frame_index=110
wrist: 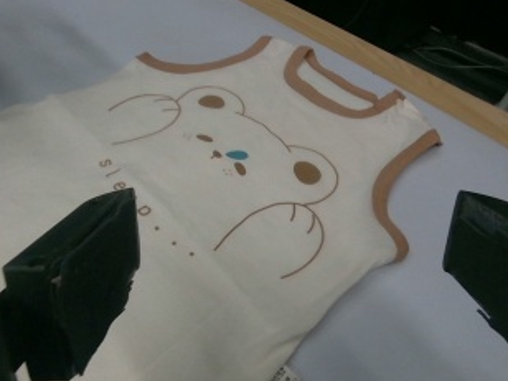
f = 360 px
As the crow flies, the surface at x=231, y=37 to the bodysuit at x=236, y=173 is 21.7 cm.
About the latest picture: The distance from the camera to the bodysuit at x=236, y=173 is 25.7 cm.
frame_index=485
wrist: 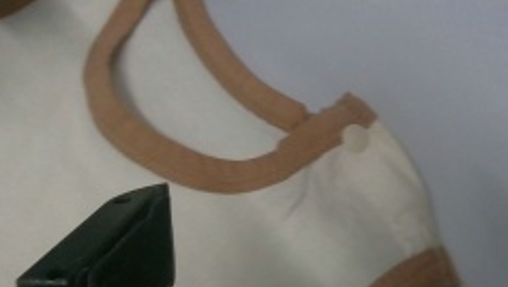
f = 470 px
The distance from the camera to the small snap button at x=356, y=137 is 14.8 cm.
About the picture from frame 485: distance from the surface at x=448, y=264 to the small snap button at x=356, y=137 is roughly 4.8 cm
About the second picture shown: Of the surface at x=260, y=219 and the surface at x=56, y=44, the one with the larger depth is the surface at x=56, y=44.
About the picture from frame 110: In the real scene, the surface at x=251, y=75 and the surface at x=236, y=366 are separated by 26.5 cm, point to point.
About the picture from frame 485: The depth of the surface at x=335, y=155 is 14.9 cm.
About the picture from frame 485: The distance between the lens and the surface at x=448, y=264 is 12.4 cm.
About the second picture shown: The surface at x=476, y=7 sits 17.7 cm from the camera.
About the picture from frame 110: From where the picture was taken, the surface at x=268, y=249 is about 21.7 cm away.
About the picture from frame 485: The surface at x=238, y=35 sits 18.7 cm from the camera.
